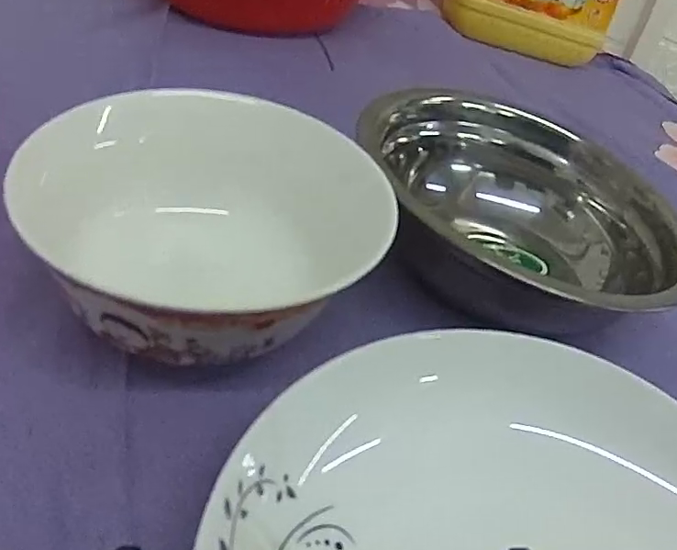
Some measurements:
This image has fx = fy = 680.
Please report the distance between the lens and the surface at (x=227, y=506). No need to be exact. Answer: 5 in
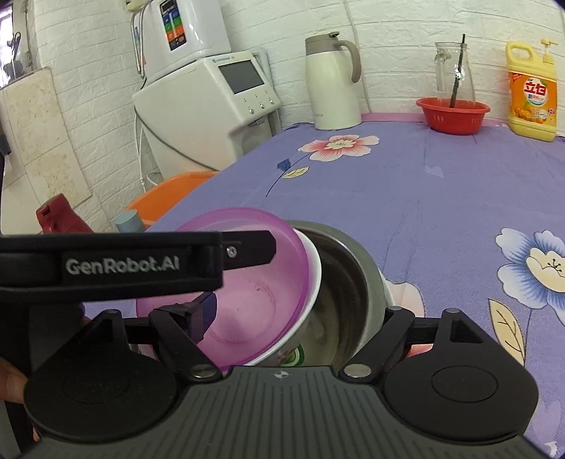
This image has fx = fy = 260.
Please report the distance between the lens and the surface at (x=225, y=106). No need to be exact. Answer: 25 in
